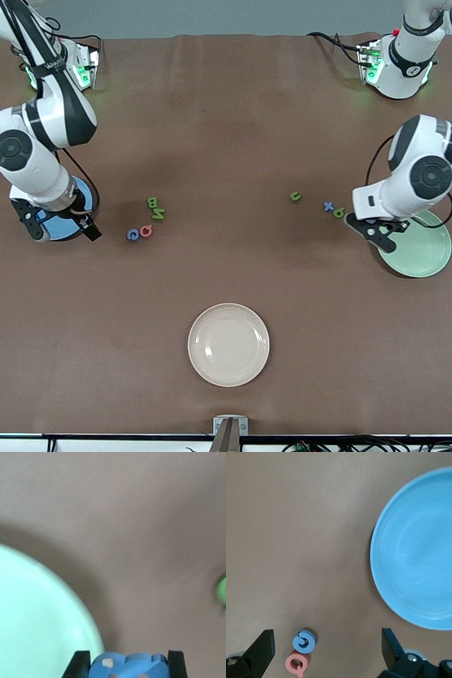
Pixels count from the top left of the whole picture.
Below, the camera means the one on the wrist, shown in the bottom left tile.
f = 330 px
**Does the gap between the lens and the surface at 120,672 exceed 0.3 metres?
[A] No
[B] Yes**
[A] No

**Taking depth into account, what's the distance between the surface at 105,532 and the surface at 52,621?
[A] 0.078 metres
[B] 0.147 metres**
[A] 0.078 metres

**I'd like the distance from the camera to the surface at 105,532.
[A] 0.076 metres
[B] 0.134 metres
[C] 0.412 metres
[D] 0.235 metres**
[D] 0.235 metres

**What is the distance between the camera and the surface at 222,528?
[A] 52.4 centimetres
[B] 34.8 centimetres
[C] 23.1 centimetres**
[C] 23.1 centimetres

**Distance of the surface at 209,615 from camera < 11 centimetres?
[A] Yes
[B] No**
[B] No

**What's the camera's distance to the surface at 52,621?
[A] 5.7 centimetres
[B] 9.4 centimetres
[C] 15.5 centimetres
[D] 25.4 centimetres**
[D] 25.4 centimetres

